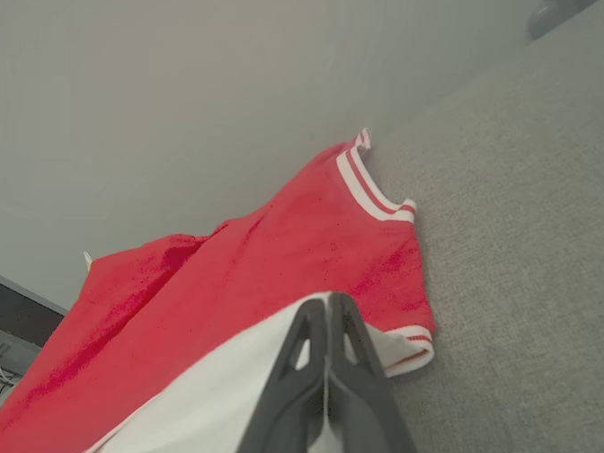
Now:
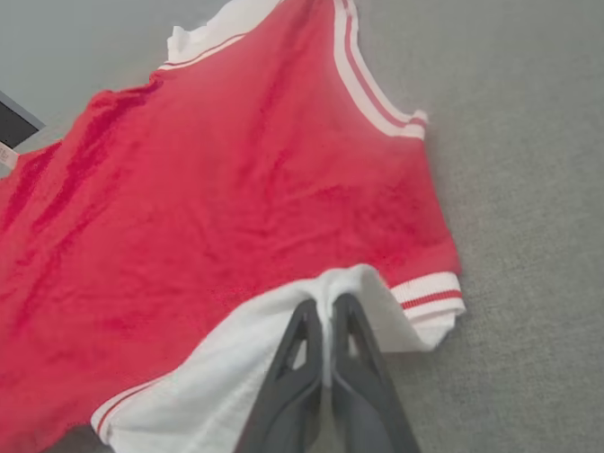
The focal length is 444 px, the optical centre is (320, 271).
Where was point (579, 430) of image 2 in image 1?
out of view
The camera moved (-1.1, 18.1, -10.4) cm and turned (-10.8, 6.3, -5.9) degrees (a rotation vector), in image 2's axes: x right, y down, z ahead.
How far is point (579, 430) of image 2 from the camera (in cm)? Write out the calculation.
Match in image 1: out of view, so can't triangulate
Depth ≈ 14.6 cm
